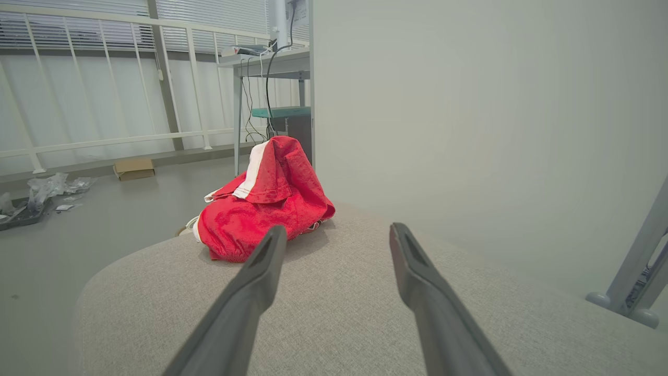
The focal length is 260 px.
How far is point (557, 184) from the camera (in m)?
0.518
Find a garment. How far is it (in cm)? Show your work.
Location: (261, 214)
Opposite edges: (195, 236), (314, 171)
Size in pixels = √((314 − 195)² + (236 − 171)²) = 136 px
True size ≈ 19.1 cm
Distance = focal length × true size ÷ size in pixels = 260 × 19.1 ÷ 136 = 36.5 cm
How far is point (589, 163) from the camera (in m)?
0.471
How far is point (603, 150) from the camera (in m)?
0.452
